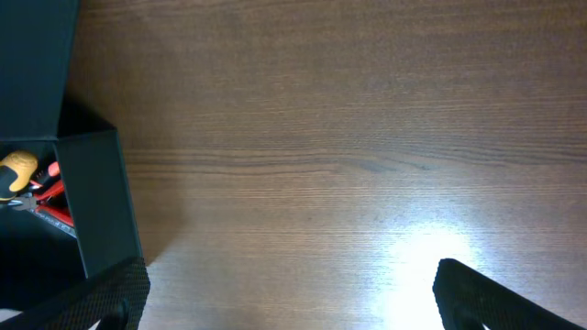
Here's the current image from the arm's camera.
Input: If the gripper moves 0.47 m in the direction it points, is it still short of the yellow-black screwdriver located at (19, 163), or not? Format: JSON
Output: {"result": false}
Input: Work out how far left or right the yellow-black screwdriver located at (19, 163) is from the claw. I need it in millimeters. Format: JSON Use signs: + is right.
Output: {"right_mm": -297}
